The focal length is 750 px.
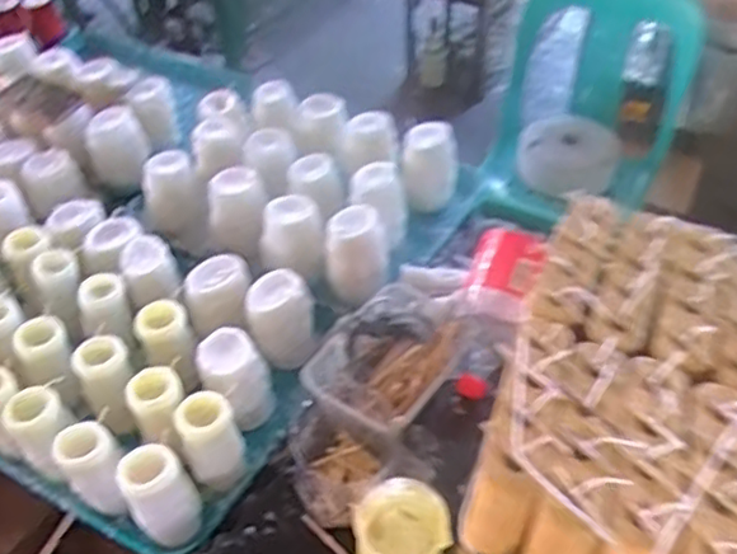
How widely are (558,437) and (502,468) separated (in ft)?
0.163

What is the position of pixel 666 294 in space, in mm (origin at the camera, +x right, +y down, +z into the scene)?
(249, 14, 629)

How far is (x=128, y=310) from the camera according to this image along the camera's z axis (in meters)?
0.874

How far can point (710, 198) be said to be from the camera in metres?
2.070

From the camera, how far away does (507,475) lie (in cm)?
52.4

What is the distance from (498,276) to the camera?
2.626 ft

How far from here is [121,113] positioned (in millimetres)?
1128

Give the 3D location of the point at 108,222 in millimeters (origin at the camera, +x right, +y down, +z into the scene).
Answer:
(-331, -69, 959)

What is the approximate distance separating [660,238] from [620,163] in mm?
1028

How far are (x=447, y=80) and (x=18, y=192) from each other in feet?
5.909

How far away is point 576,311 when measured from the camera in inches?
24.63

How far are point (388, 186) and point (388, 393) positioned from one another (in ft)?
1.072

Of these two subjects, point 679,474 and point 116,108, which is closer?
point 679,474

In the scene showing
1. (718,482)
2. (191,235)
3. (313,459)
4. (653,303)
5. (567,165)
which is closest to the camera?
(718,482)

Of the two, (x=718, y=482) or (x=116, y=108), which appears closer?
(x=718, y=482)

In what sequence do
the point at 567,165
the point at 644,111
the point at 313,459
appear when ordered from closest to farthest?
the point at 313,459, the point at 567,165, the point at 644,111

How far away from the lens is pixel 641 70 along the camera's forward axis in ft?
6.563

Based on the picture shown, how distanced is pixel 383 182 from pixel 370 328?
0.789 ft

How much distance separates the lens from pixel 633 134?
213.2cm

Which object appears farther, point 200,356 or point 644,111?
point 644,111

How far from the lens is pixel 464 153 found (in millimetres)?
2374

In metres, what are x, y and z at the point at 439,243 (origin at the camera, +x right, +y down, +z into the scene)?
(0.097, -0.046, 1.032)

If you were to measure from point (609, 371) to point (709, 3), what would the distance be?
1.188 m
